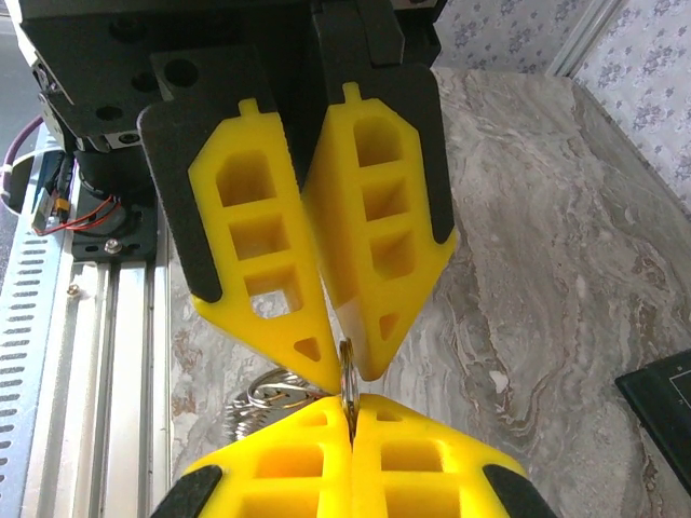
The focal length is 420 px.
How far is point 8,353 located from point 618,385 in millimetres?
549

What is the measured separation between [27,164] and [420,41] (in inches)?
18.26

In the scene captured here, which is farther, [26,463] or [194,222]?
[26,463]

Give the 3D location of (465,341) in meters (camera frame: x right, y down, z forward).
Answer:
(0.117, 0.081, 0.415)

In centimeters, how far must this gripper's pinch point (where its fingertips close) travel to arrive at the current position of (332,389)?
0.8

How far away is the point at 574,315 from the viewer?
463 mm

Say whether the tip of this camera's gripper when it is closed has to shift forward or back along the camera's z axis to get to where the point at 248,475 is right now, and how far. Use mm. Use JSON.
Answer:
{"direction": "back", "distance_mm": 30}

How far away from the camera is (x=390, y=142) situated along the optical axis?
9.2 centimetres

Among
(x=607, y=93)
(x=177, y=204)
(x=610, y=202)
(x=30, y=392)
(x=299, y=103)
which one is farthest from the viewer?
(x=607, y=93)

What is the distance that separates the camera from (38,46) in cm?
7.6

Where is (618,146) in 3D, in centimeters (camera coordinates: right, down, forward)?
(44.6, -18.6, 68.6)

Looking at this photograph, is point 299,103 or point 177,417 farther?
point 177,417

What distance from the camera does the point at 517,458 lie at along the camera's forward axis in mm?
360

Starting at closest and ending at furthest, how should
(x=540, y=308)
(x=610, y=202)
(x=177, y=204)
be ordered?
(x=177, y=204), (x=540, y=308), (x=610, y=202)

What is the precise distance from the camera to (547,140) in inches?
25.55

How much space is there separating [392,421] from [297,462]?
0.019 metres

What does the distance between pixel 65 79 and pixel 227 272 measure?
5.2 centimetres

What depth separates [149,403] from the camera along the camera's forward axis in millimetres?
324

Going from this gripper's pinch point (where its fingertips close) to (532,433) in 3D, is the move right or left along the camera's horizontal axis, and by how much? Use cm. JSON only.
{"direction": "right", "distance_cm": 16.6}

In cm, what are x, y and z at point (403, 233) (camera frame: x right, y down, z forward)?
(1.2, -0.6, 9.3)

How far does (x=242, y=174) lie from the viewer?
85 millimetres

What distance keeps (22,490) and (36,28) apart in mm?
326

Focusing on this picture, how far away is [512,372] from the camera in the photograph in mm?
406

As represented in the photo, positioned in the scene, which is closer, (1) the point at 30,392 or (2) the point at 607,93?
(1) the point at 30,392

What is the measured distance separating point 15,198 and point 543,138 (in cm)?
68.5

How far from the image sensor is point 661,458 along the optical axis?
0.388 m

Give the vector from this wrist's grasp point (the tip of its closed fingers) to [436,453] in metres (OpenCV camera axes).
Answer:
(0.014, -0.003, -0.023)
